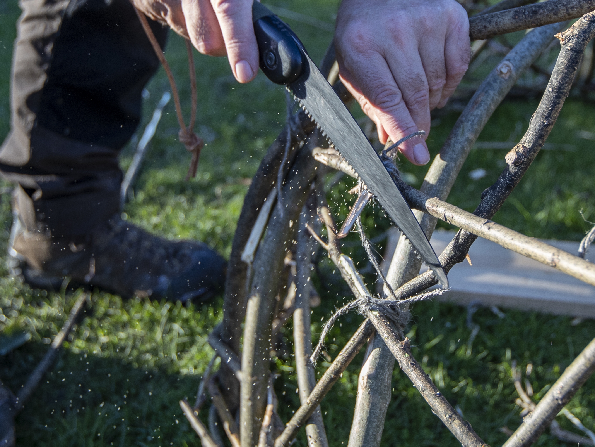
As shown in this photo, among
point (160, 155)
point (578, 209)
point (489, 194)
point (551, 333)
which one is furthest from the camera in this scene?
point (160, 155)

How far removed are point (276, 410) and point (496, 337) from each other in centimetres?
80

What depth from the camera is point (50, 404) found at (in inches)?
70.4

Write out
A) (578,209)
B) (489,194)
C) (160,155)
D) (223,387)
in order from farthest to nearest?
1. (160,155)
2. (578,209)
3. (223,387)
4. (489,194)

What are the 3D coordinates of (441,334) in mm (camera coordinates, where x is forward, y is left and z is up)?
(1858, -403, -306)

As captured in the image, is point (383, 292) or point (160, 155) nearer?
point (383, 292)

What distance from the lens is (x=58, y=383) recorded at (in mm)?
1846

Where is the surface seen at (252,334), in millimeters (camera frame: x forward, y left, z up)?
(1221, 78, -195)

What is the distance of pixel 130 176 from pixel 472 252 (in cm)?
129

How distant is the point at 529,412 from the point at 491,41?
1.56 metres

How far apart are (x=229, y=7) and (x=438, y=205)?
435mm

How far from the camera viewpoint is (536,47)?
1.07m

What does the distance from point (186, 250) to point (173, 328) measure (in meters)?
0.25

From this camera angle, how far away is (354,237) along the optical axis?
218cm

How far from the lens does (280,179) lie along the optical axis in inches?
46.0

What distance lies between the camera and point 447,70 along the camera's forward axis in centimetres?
103

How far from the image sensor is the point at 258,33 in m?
1.02

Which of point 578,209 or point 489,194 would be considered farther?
point 578,209

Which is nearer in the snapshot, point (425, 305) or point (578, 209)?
point (425, 305)

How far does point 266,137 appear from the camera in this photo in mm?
2878

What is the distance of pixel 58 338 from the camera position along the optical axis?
6.36 ft

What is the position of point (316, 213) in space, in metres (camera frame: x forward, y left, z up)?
(1.26, -0.04, 0.02)

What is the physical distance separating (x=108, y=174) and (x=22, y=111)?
0.30m
